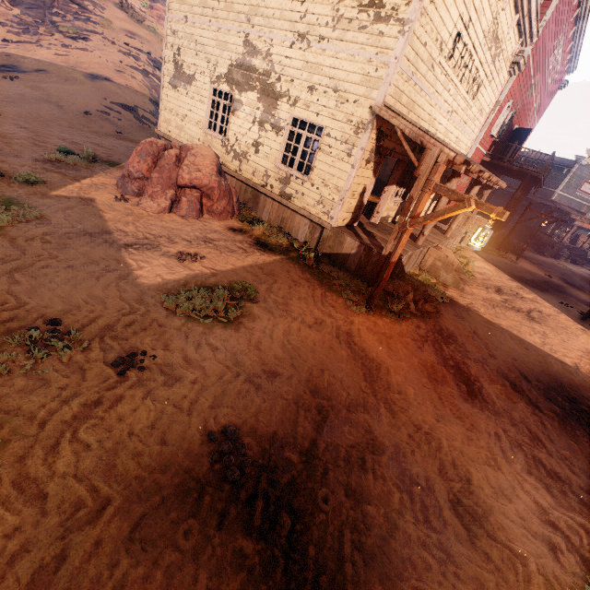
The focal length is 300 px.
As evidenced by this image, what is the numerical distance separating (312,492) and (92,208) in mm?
7753

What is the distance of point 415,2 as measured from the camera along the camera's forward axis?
6.23m

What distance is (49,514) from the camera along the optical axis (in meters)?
2.42

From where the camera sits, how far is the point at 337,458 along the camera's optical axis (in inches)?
143

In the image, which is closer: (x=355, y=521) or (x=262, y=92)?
(x=355, y=521)

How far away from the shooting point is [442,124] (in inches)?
412

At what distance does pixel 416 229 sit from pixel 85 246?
11.4 meters

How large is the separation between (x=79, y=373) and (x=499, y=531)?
17.5 feet

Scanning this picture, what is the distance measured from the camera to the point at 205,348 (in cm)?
447

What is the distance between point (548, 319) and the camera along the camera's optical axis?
10.9 m

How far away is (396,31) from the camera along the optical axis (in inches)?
259

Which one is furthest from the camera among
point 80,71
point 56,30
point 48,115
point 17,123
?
point 56,30

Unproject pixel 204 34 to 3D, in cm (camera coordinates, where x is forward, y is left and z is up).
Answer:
(1022, 315, 902)

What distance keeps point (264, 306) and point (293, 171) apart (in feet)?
16.9

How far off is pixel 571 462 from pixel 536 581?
8.76 feet

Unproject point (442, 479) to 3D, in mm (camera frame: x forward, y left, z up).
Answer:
(3848, -1930, -2411)

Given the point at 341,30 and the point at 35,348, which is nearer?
the point at 35,348

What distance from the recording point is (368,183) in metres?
8.84

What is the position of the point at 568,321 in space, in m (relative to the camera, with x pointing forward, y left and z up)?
(11.45, -10.61, -1.02)

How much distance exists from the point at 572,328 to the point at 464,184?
35.6 ft

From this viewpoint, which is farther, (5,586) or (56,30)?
(56,30)

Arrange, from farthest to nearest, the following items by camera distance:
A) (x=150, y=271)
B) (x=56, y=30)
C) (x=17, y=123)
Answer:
(x=56, y=30)
(x=17, y=123)
(x=150, y=271)

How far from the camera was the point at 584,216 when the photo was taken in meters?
28.0
